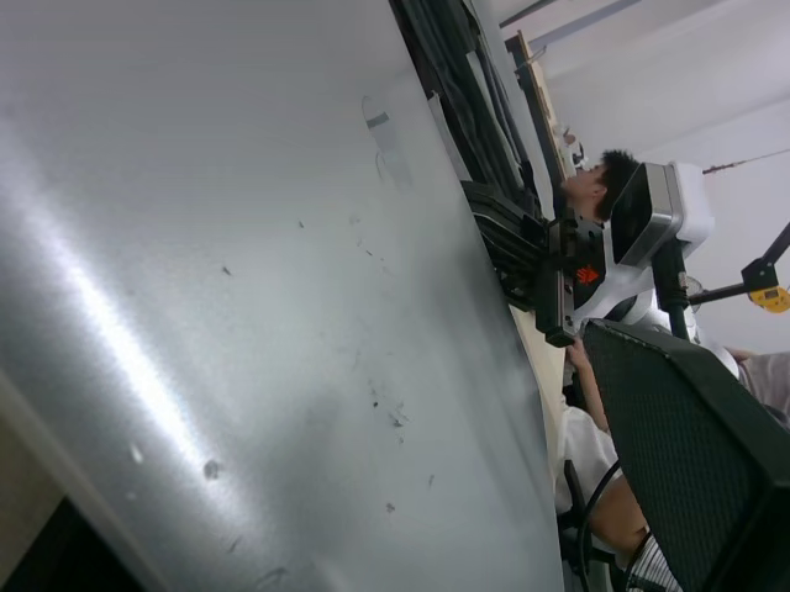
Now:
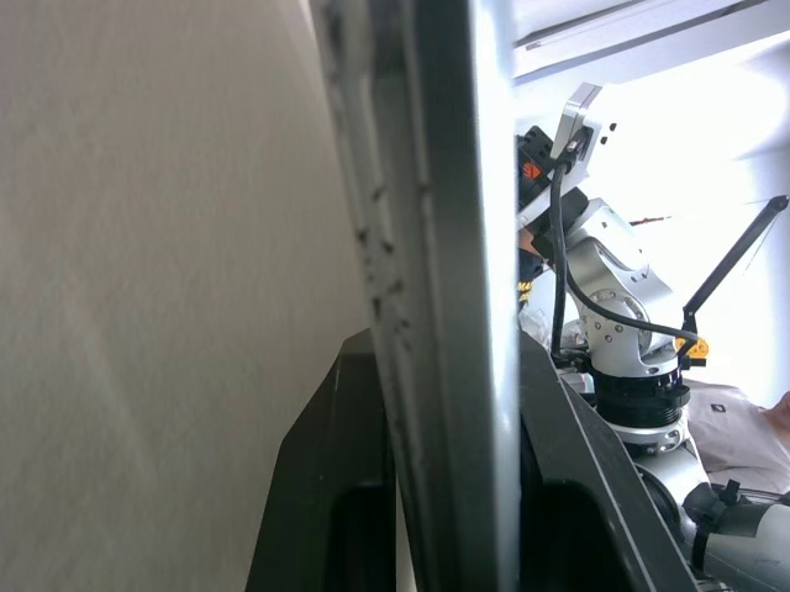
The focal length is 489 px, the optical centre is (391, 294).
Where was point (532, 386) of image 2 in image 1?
on the gripper
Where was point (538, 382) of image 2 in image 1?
on the gripper
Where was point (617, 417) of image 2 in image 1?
hidden
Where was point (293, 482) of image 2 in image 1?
on the gripper
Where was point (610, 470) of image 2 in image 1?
on the gripper
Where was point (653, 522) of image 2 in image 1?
on the gripper
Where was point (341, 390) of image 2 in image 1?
on the gripper
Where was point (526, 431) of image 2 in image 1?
on the gripper
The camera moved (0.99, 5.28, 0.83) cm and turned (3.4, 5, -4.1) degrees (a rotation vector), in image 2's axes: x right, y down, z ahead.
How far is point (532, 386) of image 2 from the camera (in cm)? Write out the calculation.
Same point in image 1: it moves with the camera, so can't triangulate
Depth by eye ≈ 7.1 cm
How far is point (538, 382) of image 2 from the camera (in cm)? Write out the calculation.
Same point in image 1: it moves with the camera, so can't triangulate
Depth by eye ≈ 7.1 cm
